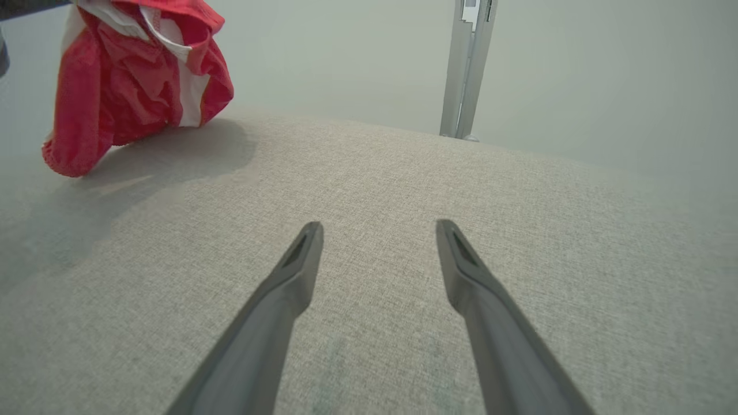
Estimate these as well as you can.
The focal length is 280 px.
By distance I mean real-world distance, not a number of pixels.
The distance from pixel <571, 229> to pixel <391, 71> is 56 centimeters.
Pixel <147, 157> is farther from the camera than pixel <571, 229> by 11 centimeters.
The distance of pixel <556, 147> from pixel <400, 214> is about 55 centimeters.
